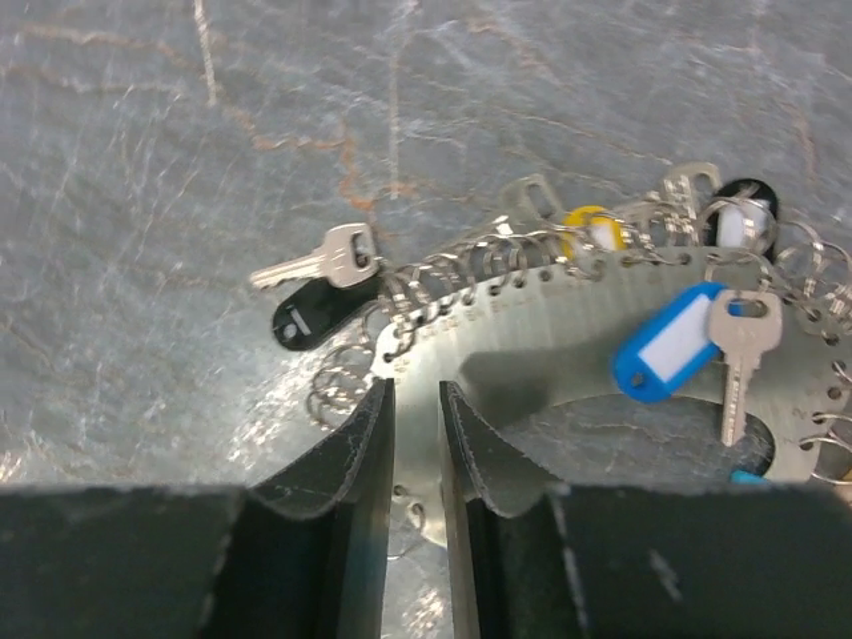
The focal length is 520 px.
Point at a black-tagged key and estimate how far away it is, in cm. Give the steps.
Position in the image: (309, 317)
Edge pixels: (308, 283), (341, 325)
Size in the image = √((341 - 308)² + (325 - 283)²) = 53 px
Real size ≈ 2.2 cm
Distance from the camera = focal length · real size / size in the image = 520 · 2.2 / 53 = 21.6 cm
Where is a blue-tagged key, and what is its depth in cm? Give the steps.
Position in the image: (666, 344)
Edge pixels: (654, 317), (698, 369)
Size in the image = √((698 - 654)² + (369 - 317)²) = 68 px
Real size ≈ 2.2 cm
Distance from the camera = focal length · real size / size in the image = 520 · 2.2 / 68 = 16.8 cm
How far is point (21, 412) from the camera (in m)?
0.218
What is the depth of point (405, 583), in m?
0.191
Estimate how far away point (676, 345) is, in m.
0.175
